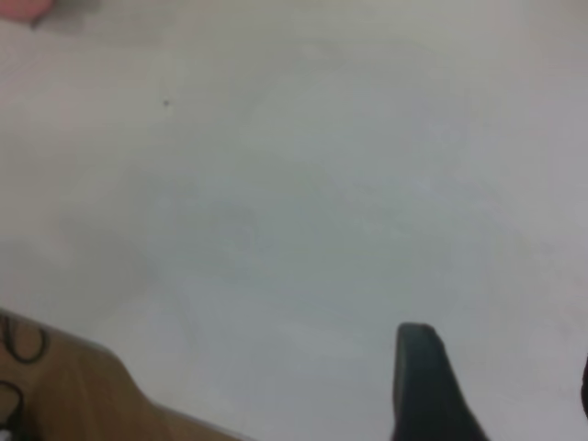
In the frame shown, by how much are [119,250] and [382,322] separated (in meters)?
0.229

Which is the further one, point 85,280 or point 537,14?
point 537,14

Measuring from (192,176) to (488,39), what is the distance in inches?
14.06

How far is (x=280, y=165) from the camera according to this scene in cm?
52.7

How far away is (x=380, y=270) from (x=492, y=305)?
0.308 ft

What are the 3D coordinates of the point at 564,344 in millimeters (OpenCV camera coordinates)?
(217, 94, 445)

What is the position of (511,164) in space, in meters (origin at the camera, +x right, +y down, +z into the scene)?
(0.209, -0.057, 0.531)

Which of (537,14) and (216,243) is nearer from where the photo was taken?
(216,243)

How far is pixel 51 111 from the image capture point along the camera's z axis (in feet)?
1.815

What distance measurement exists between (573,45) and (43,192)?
56.4 centimetres

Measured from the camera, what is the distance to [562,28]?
0.623m

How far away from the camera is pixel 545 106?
0.567 m

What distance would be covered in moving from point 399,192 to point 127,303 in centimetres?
25.8

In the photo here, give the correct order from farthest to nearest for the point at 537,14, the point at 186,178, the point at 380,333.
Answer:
the point at 537,14, the point at 186,178, the point at 380,333

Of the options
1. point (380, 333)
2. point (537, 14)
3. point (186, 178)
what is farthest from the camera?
point (537, 14)

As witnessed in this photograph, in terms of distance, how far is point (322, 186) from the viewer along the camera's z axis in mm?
516

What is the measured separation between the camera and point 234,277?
469 mm

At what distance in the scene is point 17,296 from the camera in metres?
0.458

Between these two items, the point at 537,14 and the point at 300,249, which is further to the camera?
the point at 537,14

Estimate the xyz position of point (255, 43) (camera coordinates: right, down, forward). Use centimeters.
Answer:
(-3.6, -19.6, 60.5)

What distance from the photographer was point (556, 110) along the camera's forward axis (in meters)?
0.564

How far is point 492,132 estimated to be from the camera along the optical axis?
21.64 inches

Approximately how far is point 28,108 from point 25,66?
59 millimetres
